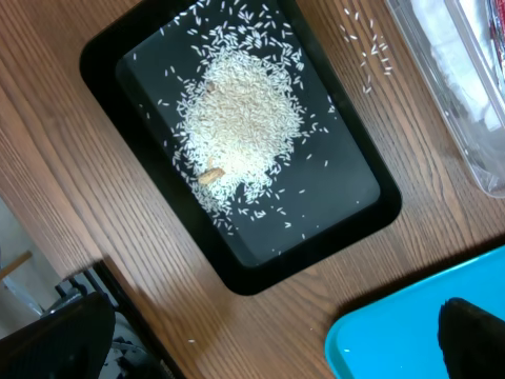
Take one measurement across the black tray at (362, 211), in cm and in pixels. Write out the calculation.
True size ~ 20.9 cm
Edge pixels: (150, 177), (335, 74)
Size in the image = sqrt((335 - 150)**2 + (177 - 74)**2) = 212 px
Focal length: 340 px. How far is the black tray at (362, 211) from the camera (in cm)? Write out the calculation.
Depth = focal length * true size / size in the image = 340 * 20.9 / 212 = 33.5 cm
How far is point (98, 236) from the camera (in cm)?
37.2
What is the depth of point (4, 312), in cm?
141.1
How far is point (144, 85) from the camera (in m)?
0.328
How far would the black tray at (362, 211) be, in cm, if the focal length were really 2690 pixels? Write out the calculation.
Depth = focal length * true size / size in the image = 2690 * 20.9 / 212 = 265.2 cm
